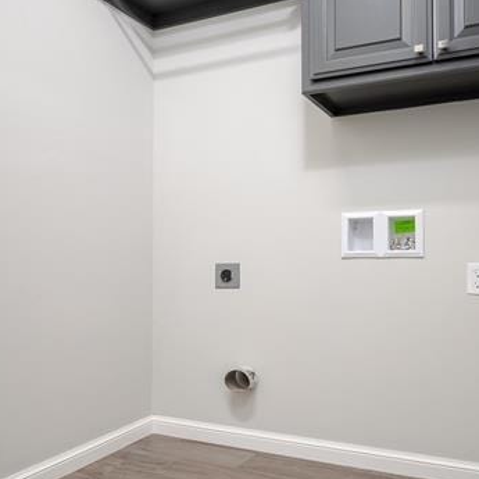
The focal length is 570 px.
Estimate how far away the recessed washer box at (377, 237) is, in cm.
221.7
